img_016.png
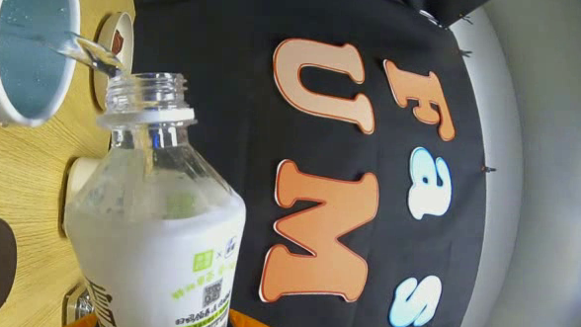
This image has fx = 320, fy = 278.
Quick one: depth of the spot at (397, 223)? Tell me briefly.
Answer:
Roughly 83.8 cm from the viewpoint.
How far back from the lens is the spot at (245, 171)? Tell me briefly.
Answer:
That's 68.1 cm.
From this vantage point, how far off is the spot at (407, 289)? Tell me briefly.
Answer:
The depth is 83.4 cm.
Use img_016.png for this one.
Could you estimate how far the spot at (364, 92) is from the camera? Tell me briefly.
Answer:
It's about 88.9 cm away.
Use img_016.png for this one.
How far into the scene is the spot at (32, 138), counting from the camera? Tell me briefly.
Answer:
Maybe 21.4 cm.
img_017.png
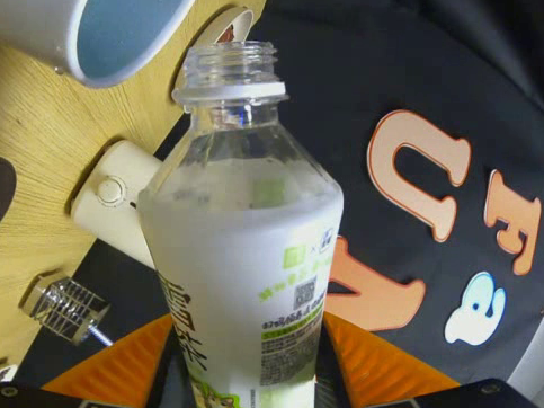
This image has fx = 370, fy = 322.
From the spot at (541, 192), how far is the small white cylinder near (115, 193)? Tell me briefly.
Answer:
approx 121.0 cm
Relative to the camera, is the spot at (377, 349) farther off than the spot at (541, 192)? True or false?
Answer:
false
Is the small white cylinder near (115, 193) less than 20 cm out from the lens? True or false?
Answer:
false
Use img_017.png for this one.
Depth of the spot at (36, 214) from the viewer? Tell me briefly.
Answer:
The depth is 30.1 cm.
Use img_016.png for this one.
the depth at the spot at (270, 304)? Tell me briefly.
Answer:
Roughly 64.6 cm from the viewpoint.
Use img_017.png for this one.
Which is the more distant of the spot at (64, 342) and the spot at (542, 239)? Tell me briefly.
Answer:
It's the spot at (542, 239).
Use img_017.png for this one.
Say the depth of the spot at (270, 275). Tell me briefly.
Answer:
8.8 cm.
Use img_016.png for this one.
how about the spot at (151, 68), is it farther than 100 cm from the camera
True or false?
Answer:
false
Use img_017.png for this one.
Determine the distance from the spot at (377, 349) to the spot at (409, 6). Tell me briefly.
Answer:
It comes to 103.7 cm.
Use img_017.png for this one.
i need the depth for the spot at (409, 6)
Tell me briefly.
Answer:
It's roughly 82.7 cm from the lens.
